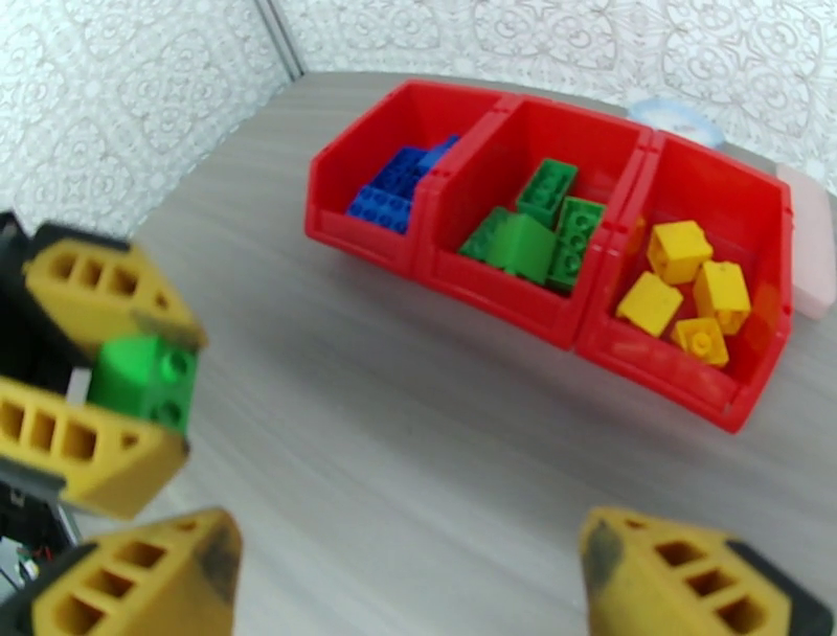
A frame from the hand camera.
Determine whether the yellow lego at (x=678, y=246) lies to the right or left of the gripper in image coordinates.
right
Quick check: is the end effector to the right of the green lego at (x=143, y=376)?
yep
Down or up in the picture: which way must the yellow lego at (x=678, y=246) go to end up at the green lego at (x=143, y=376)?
down
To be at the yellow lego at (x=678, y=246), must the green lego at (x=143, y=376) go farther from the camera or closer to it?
farther
